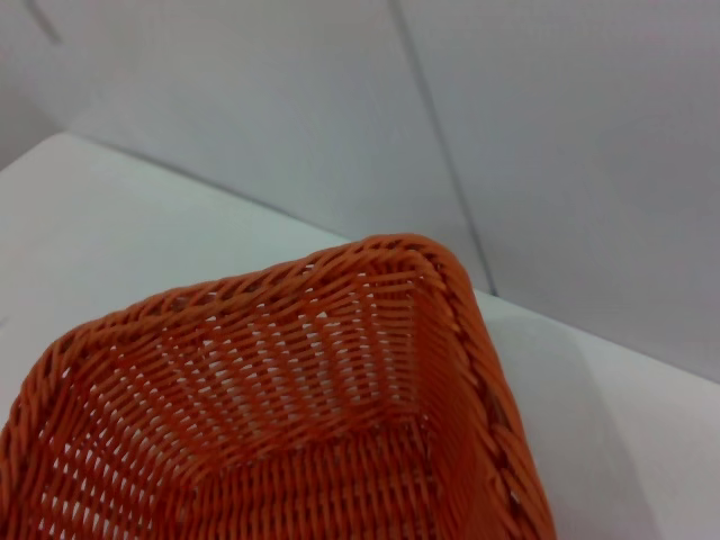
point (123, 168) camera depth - 635 mm
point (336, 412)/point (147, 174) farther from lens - point (147, 174)
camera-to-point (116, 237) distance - 551 mm
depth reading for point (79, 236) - 572 mm
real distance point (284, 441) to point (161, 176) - 329 mm
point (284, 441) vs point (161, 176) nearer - point (284, 441)
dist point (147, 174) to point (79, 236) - 81 mm
